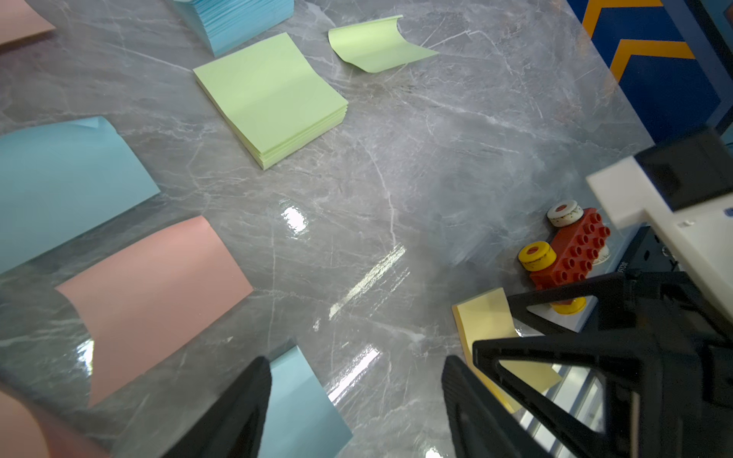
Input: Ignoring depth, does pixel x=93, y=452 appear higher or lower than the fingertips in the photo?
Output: Lower
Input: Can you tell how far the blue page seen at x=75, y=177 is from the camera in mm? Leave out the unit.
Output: 144
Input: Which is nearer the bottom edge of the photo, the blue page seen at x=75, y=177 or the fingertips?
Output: The fingertips
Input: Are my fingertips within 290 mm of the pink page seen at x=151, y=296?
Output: Yep
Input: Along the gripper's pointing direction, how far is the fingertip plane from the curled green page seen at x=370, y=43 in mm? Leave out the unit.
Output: 219
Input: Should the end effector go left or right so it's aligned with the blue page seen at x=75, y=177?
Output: left
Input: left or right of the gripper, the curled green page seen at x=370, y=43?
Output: right
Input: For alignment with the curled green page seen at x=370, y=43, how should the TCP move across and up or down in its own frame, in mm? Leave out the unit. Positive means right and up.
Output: [11, 121]
